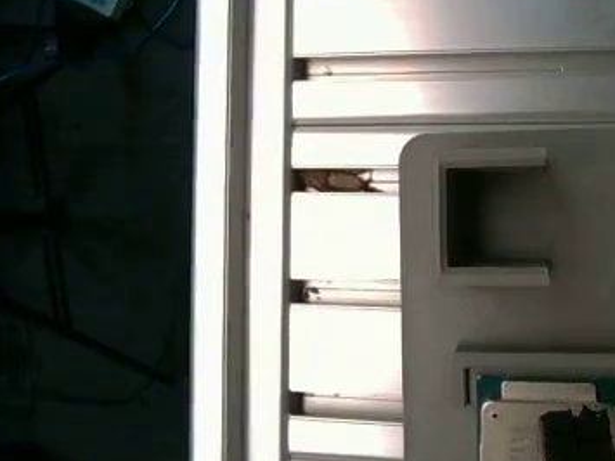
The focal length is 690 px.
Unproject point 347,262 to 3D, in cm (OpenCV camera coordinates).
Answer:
(1.4, 1.1, 24.4)

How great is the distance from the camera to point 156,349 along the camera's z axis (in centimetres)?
119.4

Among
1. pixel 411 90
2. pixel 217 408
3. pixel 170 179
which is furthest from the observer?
pixel 170 179

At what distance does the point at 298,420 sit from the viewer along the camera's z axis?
252 mm

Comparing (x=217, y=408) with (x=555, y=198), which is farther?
(x=217, y=408)

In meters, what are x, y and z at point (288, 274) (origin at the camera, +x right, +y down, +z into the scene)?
(-0.006, 0.016, 0.251)

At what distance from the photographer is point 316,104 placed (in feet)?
0.807

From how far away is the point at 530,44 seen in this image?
0.726 ft

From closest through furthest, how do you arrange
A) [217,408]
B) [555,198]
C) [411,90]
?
1. [555,198]
2. [411,90]
3. [217,408]

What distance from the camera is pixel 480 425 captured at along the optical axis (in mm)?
214

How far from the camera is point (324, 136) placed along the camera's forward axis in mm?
245

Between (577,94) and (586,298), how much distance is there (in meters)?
0.068

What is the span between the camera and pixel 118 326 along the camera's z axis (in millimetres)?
1215

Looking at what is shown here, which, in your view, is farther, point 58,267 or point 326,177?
point 58,267

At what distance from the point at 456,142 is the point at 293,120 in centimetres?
6.0

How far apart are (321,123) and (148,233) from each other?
38.73 inches

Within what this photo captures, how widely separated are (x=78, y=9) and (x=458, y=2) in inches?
44.54

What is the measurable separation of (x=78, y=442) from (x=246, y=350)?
1102mm

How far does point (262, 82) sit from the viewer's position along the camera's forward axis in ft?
0.821

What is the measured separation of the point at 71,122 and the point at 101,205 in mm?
155

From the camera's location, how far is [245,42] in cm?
25.4

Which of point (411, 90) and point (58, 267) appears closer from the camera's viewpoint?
point (411, 90)

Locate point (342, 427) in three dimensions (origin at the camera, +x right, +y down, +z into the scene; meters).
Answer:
(0.013, 0.069, 0.246)
